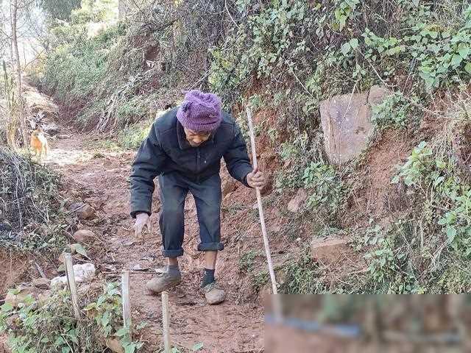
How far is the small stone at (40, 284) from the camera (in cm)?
397.9
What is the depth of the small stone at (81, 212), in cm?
532.4
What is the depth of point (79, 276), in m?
3.90
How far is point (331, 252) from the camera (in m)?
3.37
